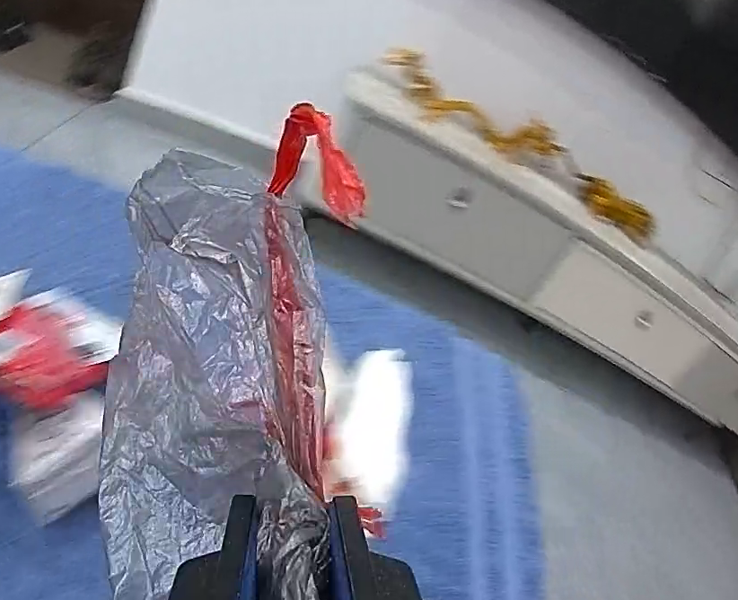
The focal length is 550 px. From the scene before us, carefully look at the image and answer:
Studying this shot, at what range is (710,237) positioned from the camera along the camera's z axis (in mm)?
1503

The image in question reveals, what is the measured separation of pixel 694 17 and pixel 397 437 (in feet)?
4.617

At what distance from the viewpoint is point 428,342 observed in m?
0.408

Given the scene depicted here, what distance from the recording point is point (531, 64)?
4.208ft

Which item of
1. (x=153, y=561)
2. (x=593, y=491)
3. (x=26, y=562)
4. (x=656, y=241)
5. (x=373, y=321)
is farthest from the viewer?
(x=656, y=241)

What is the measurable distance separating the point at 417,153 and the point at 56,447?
42.56 inches

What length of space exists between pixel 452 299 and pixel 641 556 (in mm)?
821

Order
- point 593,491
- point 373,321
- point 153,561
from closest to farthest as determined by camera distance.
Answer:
point 153,561
point 373,321
point 593,491

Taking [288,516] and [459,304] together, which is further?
[459,304]

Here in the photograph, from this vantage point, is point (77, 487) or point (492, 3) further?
point (492, 3)

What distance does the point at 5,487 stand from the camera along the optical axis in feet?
0.614

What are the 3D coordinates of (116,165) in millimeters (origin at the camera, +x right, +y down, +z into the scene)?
(-610, -349, 1244)

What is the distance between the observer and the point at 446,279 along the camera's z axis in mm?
1559

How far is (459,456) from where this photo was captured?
334 mm

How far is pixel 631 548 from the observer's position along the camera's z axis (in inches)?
43.02

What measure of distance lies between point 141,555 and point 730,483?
7.064ft

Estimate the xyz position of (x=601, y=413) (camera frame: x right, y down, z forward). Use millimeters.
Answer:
(668, 300, 1456)

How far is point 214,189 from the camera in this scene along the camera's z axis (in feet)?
0.371

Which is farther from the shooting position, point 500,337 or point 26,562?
point 500,337

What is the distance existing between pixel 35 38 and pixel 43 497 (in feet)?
7.148

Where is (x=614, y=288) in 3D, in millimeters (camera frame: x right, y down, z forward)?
(634, -44, 1331)

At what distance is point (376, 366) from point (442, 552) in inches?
4.65

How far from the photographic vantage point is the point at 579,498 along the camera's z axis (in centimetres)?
112.8
